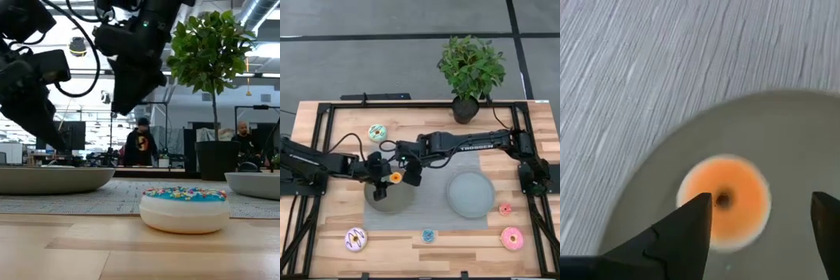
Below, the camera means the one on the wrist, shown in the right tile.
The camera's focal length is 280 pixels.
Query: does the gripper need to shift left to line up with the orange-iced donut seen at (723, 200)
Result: yes
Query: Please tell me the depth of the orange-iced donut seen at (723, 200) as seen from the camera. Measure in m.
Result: 0.147m
